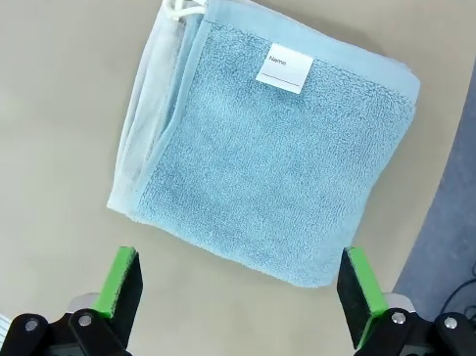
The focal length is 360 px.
The real width of the blue towel at pixel (270, 147) is roughly 206 millimetres.
The distance from the camera to the cream towel at pixel (138, 136) is 263 millimetres.
